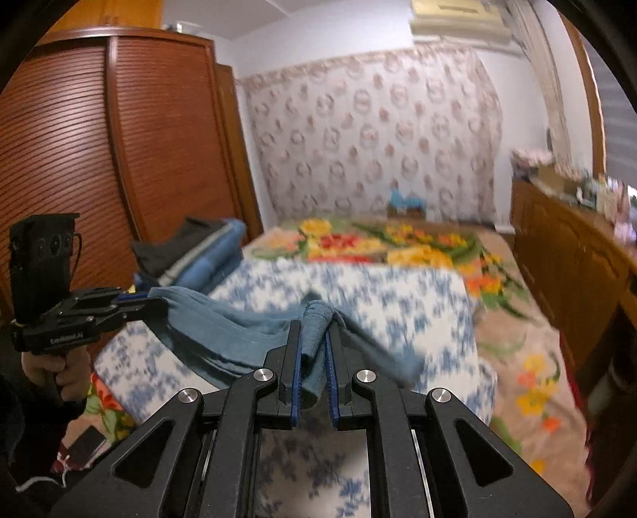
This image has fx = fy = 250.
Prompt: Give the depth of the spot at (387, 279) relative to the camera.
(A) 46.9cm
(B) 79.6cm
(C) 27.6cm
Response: (A)

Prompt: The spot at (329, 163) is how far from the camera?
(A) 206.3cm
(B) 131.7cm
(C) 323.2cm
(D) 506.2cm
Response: (A)

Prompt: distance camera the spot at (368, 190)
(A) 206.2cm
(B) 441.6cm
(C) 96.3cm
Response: (A)

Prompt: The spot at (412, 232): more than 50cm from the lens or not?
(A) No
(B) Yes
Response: (B)

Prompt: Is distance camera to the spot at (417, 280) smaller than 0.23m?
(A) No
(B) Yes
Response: (A)

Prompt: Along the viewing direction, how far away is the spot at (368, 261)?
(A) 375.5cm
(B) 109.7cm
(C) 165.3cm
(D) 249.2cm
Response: (B)

